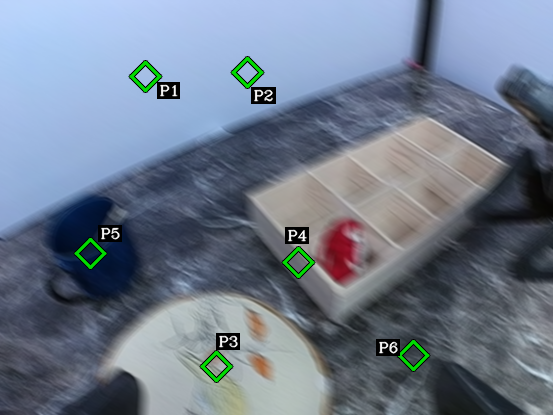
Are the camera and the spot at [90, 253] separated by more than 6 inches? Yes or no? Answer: Yes.
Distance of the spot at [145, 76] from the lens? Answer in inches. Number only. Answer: 19.1
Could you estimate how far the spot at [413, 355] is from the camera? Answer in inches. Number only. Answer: 11.8
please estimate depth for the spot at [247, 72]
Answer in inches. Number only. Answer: 23.0
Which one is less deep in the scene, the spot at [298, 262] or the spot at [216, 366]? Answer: spot at [216, 366]
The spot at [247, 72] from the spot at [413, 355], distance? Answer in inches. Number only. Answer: 19.7
